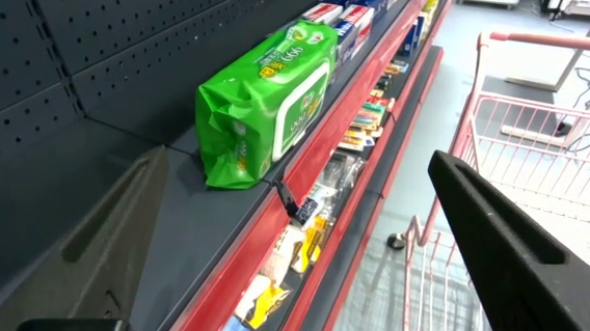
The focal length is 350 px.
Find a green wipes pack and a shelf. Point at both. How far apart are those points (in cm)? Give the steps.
Green wipes pack: pixel (267, 98), depth ≈ 29.4 cm
Shelf: pixel (220, 217), depth ≈ 32.6 cm
Offset across the image ≈ 11.4 cm
Depth offset = 32.6 - 29.4 = 3.2 cm
Total distance = √(offset across the image² + depth offset²) = √(11.4² + 3.2²) = 11.8 cm
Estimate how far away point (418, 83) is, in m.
1.964
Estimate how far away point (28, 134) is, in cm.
40.6
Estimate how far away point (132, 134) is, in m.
0.426
